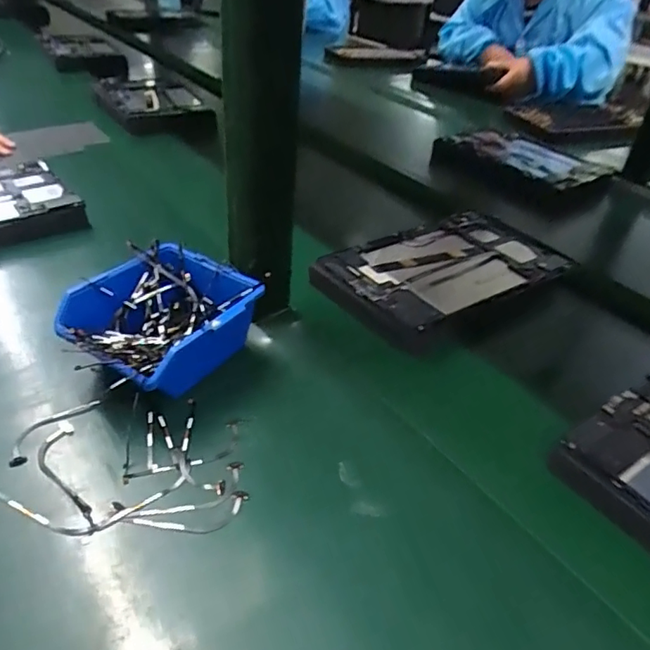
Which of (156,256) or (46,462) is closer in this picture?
(46,462)

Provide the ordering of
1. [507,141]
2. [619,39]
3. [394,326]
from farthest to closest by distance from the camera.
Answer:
[619,39]
[507,141]
[394,326]

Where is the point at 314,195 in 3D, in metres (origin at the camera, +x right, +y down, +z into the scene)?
(-0.018, -0.208, 0.870)

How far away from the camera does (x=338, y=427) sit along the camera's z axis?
399mm

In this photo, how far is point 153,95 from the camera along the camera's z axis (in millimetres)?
1116

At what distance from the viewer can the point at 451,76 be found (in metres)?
1.260

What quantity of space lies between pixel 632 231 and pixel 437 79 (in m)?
0.673

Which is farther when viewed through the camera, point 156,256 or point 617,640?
point 156,256

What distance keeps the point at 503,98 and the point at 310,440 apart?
1.082 m

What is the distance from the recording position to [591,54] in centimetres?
112.4

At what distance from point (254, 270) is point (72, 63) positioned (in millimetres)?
1142

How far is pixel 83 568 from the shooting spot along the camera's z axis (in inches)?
11.90

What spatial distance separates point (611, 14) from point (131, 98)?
101.6cm

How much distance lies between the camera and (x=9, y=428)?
0.382 meters

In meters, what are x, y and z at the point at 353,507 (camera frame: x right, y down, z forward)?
(0.018, 0.118, 0.349)

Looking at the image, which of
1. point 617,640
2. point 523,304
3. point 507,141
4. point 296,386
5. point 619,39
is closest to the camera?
point 617,640

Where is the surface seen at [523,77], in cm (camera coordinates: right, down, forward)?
(42.6, -53.2, 116.3)

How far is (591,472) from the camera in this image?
36.2cm

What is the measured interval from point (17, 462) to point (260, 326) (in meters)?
0.214

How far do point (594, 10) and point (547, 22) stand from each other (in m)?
0.097

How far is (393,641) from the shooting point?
325 millimetres

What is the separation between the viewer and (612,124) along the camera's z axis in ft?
3.451

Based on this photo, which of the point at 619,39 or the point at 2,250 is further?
the point at 619,39
